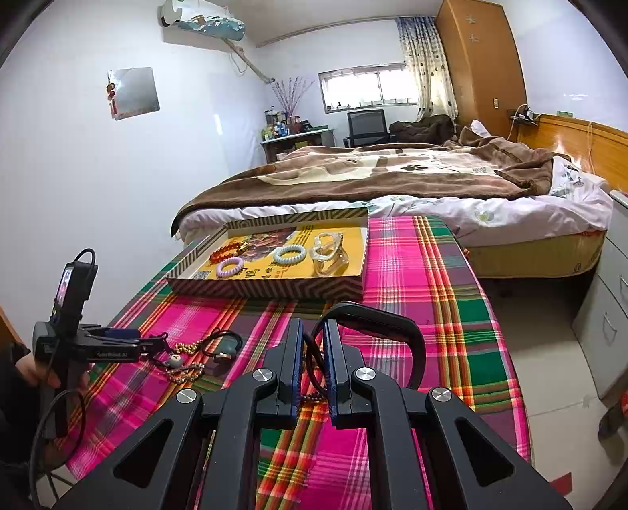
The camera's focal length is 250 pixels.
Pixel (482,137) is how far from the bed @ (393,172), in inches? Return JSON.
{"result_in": 47.9}
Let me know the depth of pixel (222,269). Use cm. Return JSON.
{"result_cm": 41.2}
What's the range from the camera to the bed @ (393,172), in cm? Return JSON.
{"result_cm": 98.7}
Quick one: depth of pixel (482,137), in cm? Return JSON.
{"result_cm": 143.7}
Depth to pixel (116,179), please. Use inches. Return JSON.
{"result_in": 42.7}
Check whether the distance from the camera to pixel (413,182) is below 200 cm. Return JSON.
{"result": true}
